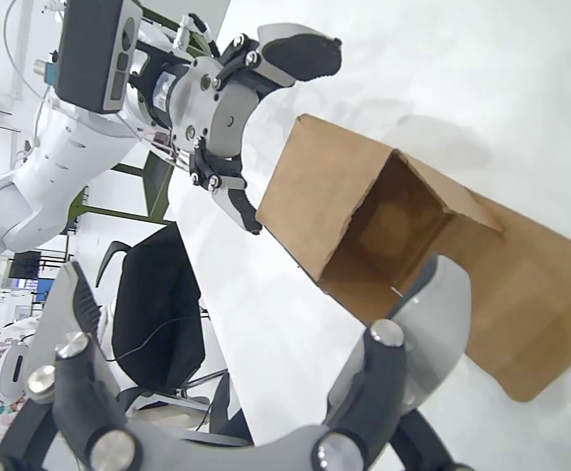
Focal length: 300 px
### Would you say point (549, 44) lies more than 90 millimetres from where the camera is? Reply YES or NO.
YES

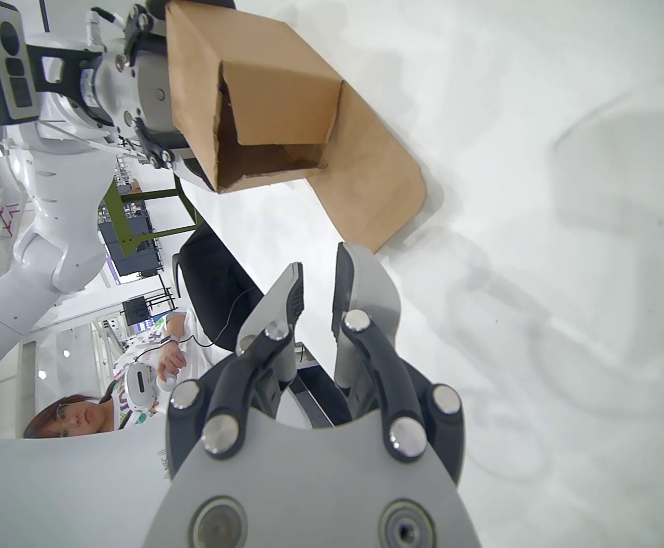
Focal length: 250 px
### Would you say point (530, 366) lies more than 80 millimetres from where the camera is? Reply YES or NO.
YES

